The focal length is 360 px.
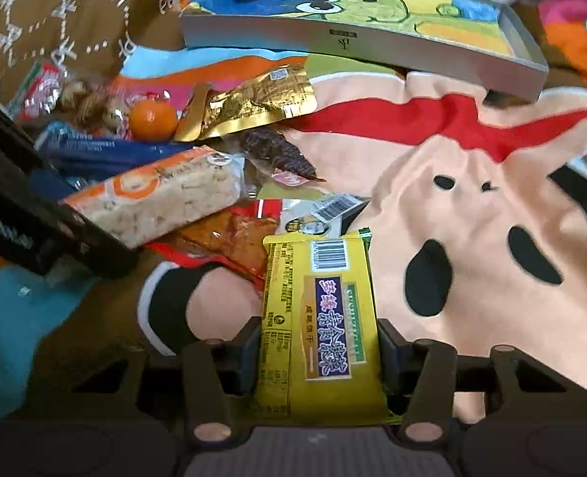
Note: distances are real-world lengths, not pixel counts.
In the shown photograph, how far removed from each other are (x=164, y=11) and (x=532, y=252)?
448 mm

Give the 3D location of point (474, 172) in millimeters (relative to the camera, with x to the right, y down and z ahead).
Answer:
(122, -45, 218)

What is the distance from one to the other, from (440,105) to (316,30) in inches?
4.79

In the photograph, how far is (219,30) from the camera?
0.293 meters

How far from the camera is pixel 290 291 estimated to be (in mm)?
146

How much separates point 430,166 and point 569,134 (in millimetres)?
124

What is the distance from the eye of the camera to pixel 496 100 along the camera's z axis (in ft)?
0.883

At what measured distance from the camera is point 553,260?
0.510ft

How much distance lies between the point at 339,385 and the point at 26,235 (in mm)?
112

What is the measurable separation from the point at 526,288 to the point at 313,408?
116 millimetres

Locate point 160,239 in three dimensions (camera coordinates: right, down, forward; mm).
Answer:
(-74, 1, 191)

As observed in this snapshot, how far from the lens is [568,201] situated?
171mm

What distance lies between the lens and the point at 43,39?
0.254 m

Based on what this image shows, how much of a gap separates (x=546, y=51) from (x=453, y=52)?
0.133 meters

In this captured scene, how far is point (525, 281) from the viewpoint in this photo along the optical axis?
14.8cm

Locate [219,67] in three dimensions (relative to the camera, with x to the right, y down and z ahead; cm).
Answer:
(-6.8, -15.2, 29.1)

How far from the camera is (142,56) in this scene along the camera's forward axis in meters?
0.324

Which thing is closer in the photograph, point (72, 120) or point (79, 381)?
point (79, 381)

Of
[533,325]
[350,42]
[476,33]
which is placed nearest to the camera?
[533,325]

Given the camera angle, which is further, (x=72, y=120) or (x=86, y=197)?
(x=72, y=120)

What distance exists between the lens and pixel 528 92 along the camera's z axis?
0.243 meters

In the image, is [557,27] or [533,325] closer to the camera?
[533,325]

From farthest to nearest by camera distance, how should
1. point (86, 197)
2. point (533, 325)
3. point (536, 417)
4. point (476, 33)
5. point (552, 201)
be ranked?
point (476, 33) → point (552, 201) → point (86, 197) → point (533, 325) → point (536, 417)
